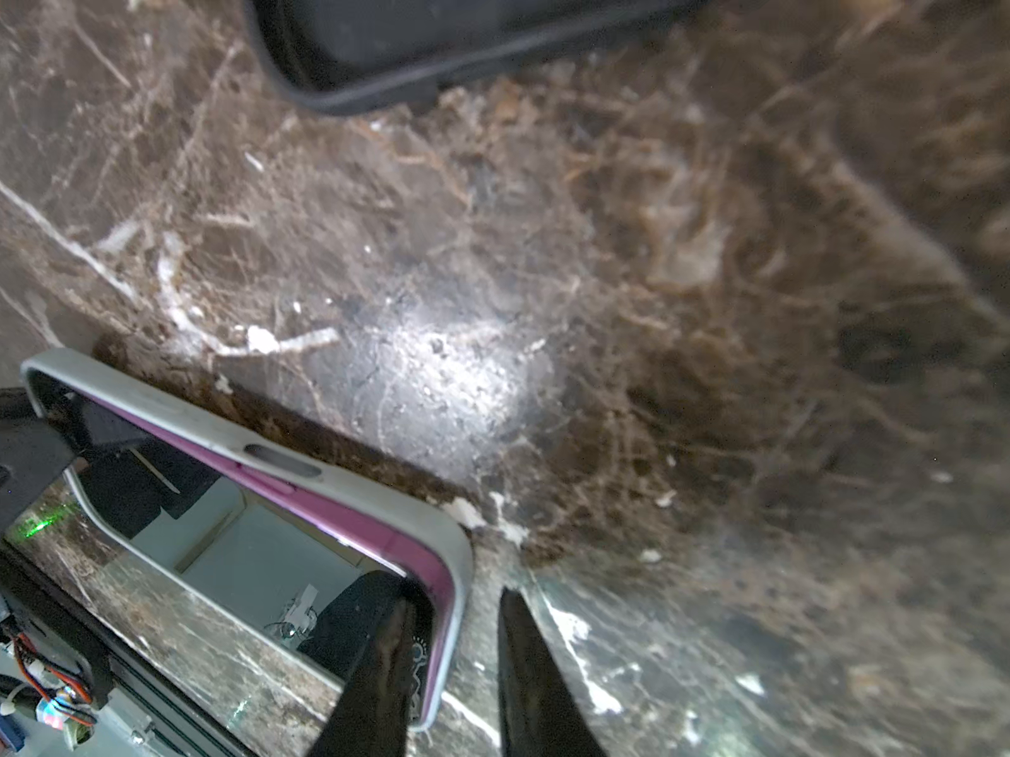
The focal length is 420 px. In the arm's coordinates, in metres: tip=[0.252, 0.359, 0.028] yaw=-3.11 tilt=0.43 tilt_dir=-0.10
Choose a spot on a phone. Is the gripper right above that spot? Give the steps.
Phone: at (314, 576)
Going straight down, the gripper lands at: (451, 616)
Gap right in the image ≈ -0.052 m
Gap up in the image ≈ -0.022 m (measured parallel to the ground, though from here the point appears above the landing spot)
Image right, in the arm's axes = (cos(yaw), sin(yaw)) = (cos(-3.11), sin(-3.11)) = (-1.000, -0.032)
Image up, in the arm's axes = (-sin(yaw), cos(yaw)) = (0.032, -1.000)
Move = gap right × image right + gap up × image up = -0.052 × (-1.000, -0.032) + (-0.022) × (0.032, -1.000) = (0.051, 0.024) m
Target = tip + move = (0.252, 0.359) + (0.051, 0.024) = (0.303, 0.383) m
Distance to move = √(0.051² + 0.024²) = 0.056 m
Lined up (within 0.02 m)? 0.056 ≥ 0.02, so no
